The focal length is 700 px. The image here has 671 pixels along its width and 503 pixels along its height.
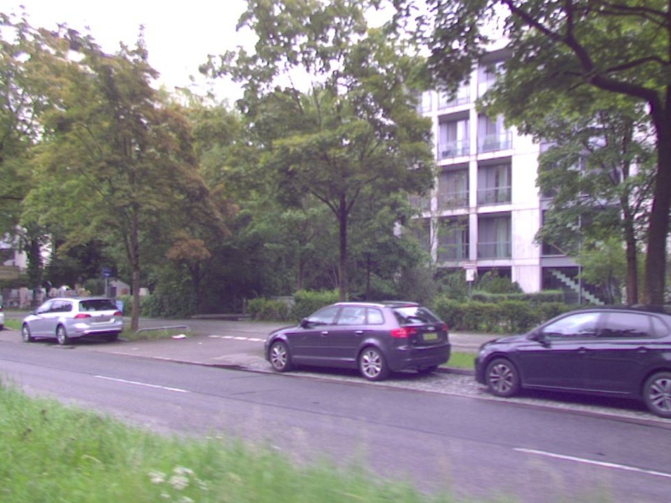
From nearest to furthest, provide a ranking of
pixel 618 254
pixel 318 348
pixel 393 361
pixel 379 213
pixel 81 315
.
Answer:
pixel 393 361 < pixel 318 348 < pixel 81 315 < pixel 618 254 < pixel 379 213

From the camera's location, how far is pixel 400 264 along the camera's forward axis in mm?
32853

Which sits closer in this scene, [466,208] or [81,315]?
[81,315]

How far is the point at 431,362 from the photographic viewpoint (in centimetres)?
1257

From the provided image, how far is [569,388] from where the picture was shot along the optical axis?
32.1ft

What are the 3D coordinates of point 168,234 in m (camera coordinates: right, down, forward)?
(-5.54, -0.55, 24.10)

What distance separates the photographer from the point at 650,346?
9.08 meters

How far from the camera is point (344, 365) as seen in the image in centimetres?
1309

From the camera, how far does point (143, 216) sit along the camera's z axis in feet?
74.8

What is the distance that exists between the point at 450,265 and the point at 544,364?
3232cm

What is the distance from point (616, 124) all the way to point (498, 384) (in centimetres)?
1230

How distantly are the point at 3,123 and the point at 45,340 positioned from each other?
16.9m

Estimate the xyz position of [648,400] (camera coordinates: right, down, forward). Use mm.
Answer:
(4178, 1928, 8964)

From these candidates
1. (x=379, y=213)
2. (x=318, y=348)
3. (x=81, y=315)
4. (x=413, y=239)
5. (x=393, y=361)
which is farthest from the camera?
(x=413, y=239)

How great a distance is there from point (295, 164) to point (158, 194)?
370 inches

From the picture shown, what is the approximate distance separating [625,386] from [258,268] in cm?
3273

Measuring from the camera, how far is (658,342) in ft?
29.4

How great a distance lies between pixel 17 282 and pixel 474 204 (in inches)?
1459

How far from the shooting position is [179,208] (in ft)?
97.2

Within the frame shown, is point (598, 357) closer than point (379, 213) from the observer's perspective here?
Yes

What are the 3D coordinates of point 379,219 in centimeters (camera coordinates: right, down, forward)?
(211, -144, 3276)

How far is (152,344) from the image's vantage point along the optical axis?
22.3 metres

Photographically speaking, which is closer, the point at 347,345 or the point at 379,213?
the point at 347,345
